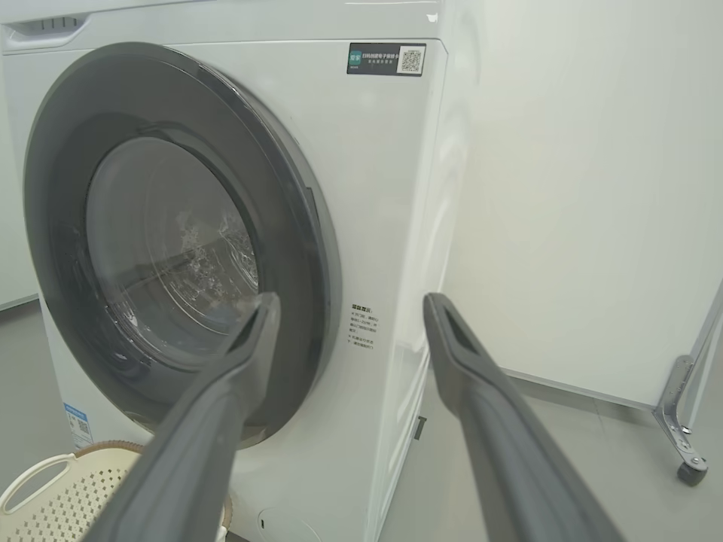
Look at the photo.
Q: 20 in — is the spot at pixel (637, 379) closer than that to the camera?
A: no
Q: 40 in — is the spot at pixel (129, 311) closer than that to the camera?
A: yes
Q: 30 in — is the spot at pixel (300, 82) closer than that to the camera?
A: yes
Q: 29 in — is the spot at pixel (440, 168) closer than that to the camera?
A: yes
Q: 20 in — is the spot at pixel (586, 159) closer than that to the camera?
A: no
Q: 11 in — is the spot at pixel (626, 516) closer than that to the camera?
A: no
